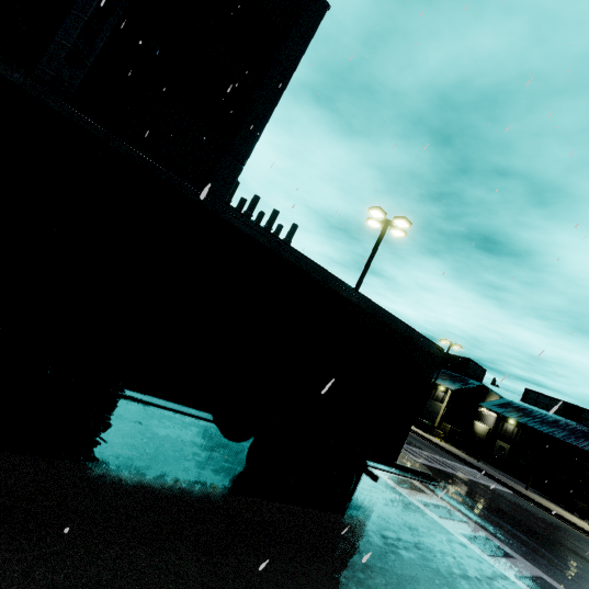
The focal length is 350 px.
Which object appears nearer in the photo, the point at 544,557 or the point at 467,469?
the point at 544,557

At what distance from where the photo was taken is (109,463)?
481cm

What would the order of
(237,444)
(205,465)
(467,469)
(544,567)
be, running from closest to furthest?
1. (205,465)
2. (237,444)
3. (544,567)
4. (467,469)

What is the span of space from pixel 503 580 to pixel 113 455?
8815 mm

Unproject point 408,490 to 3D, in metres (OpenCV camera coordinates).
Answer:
(3.62, 6.35, 11.63)

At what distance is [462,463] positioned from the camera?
92.7 feet

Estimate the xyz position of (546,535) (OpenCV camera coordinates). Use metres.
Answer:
(10.86, 10.48, 15.95)

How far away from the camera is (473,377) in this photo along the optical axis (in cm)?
4526

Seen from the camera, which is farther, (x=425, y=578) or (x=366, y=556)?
(x=425, y=578)

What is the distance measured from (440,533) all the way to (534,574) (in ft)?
10.1

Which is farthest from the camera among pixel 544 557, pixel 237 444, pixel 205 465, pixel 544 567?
pixel 544 557

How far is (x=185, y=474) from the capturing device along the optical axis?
220 inches

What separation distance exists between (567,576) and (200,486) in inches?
491

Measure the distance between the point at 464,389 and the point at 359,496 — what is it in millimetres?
42193

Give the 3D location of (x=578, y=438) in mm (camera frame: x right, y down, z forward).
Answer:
(28834, 14710, 37609)

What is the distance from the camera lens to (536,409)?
1770 inches

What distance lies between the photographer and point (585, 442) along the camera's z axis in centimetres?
3673

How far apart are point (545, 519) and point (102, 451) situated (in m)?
25.3

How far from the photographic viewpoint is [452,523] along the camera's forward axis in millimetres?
10455

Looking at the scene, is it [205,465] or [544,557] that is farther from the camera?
[544,557]

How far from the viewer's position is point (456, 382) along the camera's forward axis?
43.3m

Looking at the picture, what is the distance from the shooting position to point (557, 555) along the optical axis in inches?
521

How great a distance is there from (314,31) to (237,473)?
15.6 m
